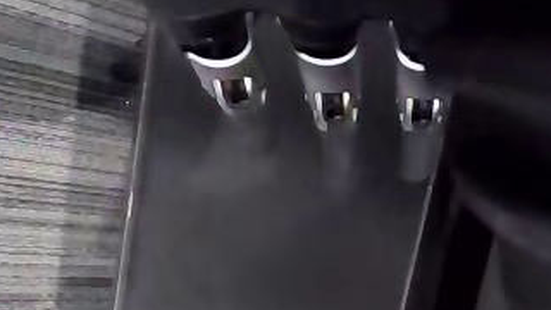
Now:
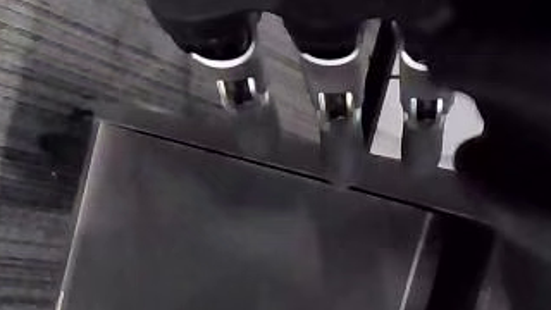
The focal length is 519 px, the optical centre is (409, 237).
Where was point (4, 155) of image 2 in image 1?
[80, 85]
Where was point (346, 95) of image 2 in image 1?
on the gripper
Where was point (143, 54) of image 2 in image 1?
out of view
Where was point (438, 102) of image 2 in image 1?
on the gripper
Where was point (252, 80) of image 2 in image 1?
on the gripper
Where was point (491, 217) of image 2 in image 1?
on the gripper
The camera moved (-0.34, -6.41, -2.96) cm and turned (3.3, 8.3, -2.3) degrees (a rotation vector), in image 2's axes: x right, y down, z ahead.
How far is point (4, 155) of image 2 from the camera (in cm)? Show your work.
In image 1: (80, 85)
Lens distortion: small
Corrected for the turn = (80, 85) rotated by (-3.3, -8.3, 2.3) degrees = (-23, 86)
Disparity in y = 86 - 155 = -69 px
Pixels from centre = 86 - 237 = -151 px
Depth = (focal length · move down - pixels from centre · move ahead) / disparity = (519 · (-6.41) - (-151) · (-2.96)) / (-69) = (-3326.79 - 446.96) / (-69) = -3773.75 / (-69) = 54.7 cm
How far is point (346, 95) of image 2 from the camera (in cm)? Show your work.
In image 1: it moves with the camera, so can't triangulate
Estimated depth ≈ 16.0 cm
